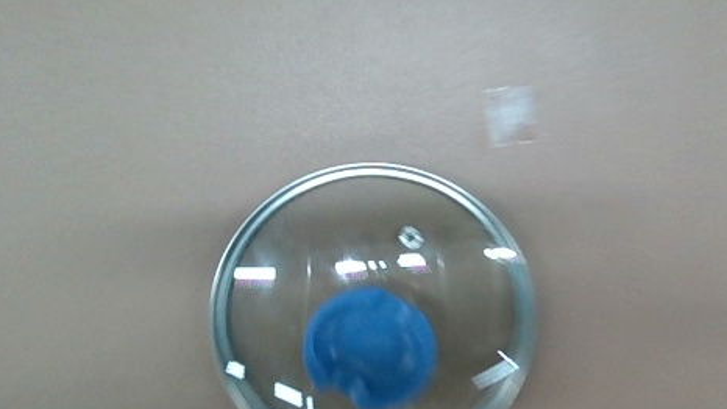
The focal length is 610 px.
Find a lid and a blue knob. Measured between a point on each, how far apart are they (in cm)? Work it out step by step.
Lid: pixel (373, 298), depth ≈ 27.7 cm
Blue knob: pixel (370, 345), depth ≈ 27.7 cm
Gap in the image plane ≈ 2.2 cm
Depth gap = 27.7 − 27.7 = 0.0 cm
Straight-line distance = √(gap in the image plane² + depth gap²) = √(2.2² + 0.0²) = 2.2 cm
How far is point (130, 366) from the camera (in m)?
0.321
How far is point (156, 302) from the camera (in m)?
0.317
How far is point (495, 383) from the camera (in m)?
0.337
